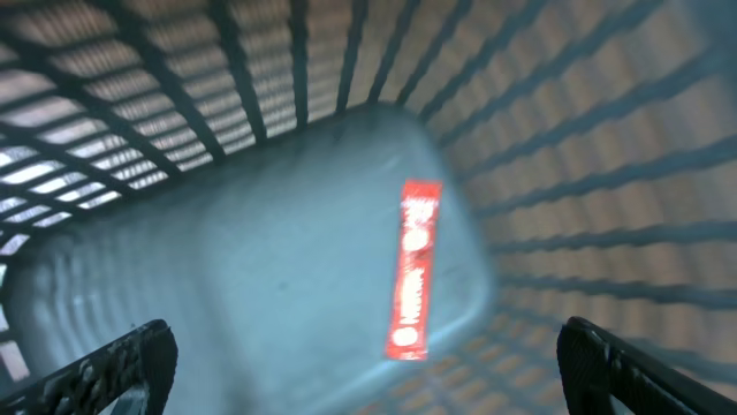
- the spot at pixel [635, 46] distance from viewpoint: 178mm
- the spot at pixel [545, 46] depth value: 218mm
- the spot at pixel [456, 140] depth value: 328mm
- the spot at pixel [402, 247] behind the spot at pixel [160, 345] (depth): 254mm
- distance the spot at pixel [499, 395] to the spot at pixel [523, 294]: 91mm
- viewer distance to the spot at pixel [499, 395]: 251mm
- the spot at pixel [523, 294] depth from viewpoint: 311mm
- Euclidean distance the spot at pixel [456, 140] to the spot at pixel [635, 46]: 160mm
